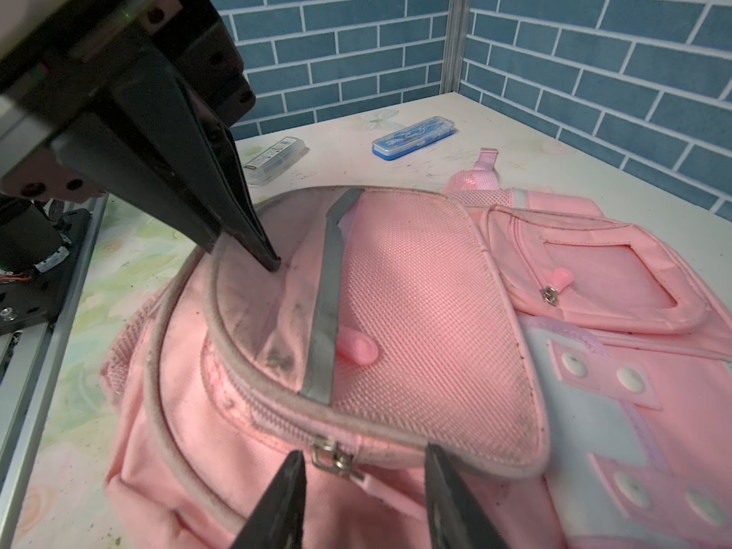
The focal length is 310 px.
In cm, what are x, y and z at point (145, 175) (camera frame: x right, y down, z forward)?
(-7.3, -3.0, 10.2)

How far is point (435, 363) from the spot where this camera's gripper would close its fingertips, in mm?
55

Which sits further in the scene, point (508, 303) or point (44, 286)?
point (44, 286)

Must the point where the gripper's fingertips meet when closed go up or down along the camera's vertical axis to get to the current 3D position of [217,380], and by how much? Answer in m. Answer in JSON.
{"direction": "up", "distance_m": 0.017}

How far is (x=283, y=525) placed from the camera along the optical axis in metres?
0.066

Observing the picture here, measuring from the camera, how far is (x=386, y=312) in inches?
5.80

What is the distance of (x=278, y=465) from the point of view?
0.102 metres

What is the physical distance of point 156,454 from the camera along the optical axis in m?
0.111

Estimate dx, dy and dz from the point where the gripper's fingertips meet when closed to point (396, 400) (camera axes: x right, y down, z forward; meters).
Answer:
(0.014, -0.009, 0.023)

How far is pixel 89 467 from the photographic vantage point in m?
0.212

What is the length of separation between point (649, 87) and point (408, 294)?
519mm

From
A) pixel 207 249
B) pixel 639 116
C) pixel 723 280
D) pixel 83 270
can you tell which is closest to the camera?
pixel 207 249

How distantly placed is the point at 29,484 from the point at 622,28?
2.572 feet

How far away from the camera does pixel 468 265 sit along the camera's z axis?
181mm

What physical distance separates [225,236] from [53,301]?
32.7cm

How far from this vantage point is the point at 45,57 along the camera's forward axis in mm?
90

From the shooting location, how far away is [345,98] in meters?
0.705

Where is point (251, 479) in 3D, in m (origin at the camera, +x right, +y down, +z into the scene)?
(-0.038, 0.064, 0.099)

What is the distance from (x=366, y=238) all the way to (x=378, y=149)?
0.383m

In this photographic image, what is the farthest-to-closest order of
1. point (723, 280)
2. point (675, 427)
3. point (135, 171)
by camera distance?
1. point (723, 280)
2. point (675, 427)
3. point (135, 171)

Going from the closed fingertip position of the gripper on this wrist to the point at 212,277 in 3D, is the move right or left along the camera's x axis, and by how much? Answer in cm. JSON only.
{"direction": "left", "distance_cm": 5.5}

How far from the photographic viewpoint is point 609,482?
123 mm

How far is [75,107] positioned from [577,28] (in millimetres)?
659

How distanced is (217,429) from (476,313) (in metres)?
0.124

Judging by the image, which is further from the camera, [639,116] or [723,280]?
[639,116]

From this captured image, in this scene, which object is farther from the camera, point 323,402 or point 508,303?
point 508,303

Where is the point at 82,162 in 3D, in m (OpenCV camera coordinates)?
(-0.088, -0.032, 0.095)
